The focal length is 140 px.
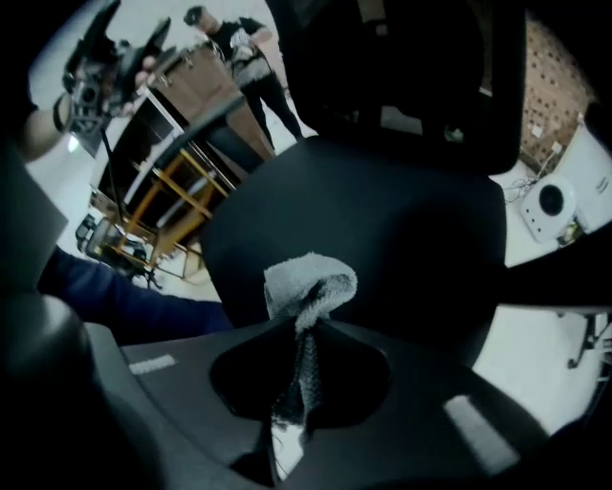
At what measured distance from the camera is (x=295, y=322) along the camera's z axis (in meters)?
0.10

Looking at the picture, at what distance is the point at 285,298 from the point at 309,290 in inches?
0.73

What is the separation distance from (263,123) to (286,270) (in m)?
1.58

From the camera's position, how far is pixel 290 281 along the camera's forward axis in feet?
0.34

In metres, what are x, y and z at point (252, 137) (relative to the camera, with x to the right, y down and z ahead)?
(-0.278, -0.557, 0.619)

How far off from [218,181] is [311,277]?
876 millimetres

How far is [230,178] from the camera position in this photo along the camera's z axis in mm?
728

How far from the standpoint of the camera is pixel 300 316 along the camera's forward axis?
0.10m

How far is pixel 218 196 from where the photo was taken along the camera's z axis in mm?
770

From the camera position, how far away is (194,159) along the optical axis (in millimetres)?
562

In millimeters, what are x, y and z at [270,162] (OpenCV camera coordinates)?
(-97, -221, 346)

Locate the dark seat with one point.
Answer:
[383, 220]

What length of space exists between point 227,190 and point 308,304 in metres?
0.90

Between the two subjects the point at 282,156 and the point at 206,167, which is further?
the point at 206,167

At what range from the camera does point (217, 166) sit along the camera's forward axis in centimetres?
64.3

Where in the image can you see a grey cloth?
(311, 281)

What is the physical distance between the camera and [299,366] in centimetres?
8.5
